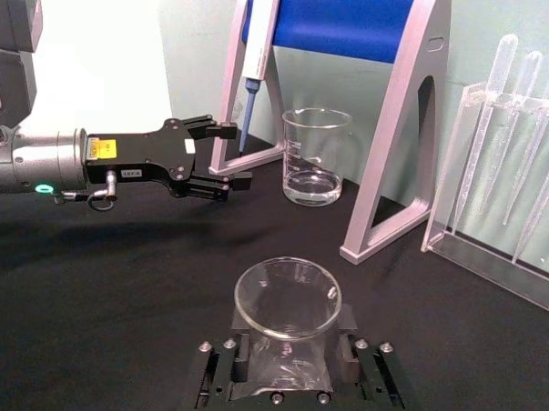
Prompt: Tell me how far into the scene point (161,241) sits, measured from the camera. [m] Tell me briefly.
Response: Point (161,241) sits about 0.427 meters away.

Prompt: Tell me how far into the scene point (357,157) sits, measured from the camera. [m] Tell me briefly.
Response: Point (357,157) sits about 0.553 meters away.

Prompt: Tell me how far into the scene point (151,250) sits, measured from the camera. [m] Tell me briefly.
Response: Point (151,250) sits about 0.411 meters away.

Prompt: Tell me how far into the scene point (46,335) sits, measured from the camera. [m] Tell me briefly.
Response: Point (46,335) sits about 0.308 meters away.

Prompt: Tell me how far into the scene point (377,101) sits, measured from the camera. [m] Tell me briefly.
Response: Point (377,101) sits about 0.491 meters away.

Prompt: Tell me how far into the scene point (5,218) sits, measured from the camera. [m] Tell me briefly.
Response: Point (5,218) sits about 0.470 meters away.

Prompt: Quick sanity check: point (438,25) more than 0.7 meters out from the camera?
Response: no

